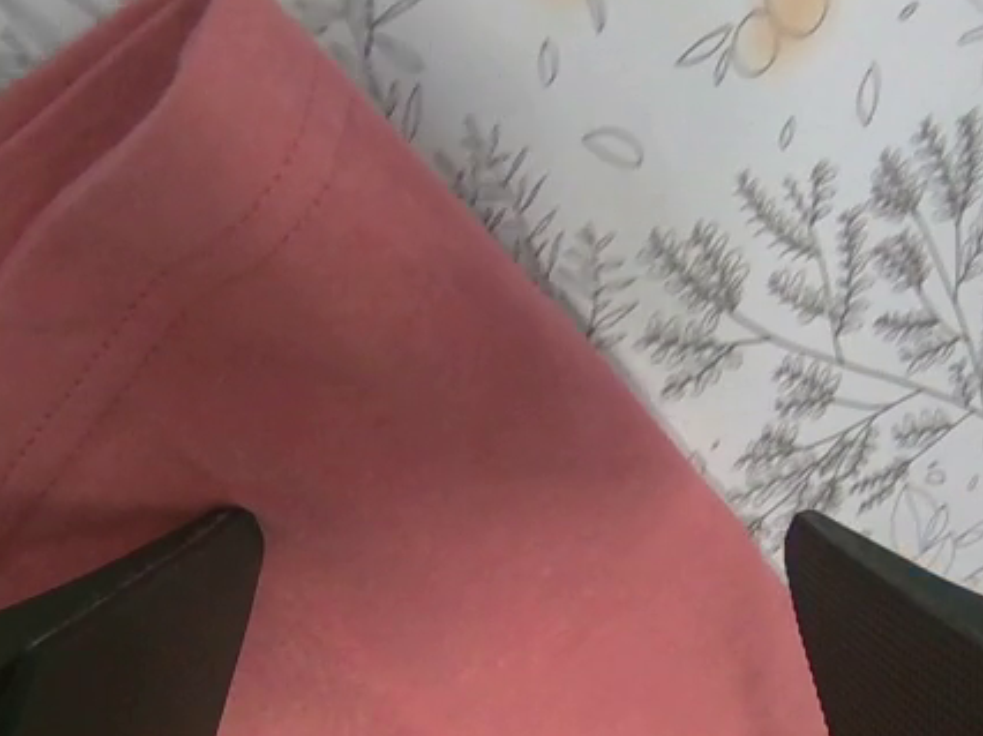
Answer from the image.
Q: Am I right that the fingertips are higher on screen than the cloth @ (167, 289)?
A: No.
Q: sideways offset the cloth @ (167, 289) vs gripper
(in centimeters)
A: Left by 4.7 centimeters.
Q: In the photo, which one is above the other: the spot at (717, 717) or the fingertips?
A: The fingertips.
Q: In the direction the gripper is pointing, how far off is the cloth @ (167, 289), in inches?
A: 0.4 inches.
